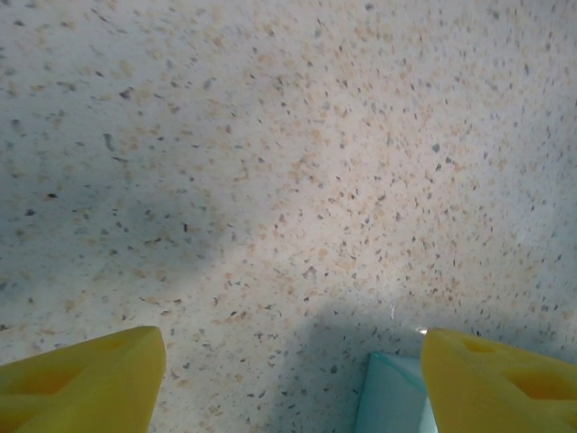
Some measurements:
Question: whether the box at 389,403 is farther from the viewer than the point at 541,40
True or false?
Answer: False.

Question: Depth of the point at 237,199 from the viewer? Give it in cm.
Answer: 13.9 cm.

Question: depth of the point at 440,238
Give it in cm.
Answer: 16.7 cm.

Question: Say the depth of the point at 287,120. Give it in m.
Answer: 0.145 m.

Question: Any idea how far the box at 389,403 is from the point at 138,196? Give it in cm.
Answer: 12.2 cm.

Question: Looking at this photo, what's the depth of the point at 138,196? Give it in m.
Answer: 0.129 m.

